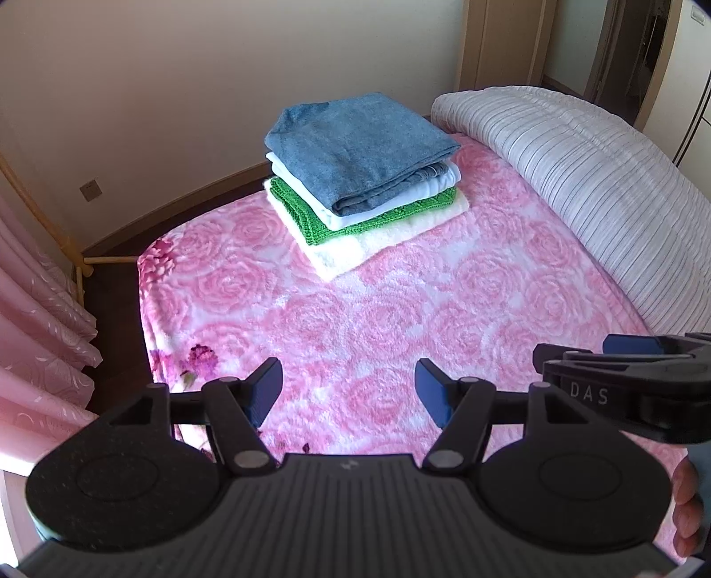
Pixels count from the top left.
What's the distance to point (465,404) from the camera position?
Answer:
Roughly 8.5 centimetres.
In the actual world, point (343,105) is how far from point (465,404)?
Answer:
Roughly 58.1 centimetres.
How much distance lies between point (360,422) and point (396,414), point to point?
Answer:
Roughly 5.0 centimetres.
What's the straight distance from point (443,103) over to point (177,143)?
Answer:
Roughly 102.9 centimetres.
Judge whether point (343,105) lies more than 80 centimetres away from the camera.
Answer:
No.
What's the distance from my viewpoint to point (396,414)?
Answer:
Roughly 43.0 centimetres.
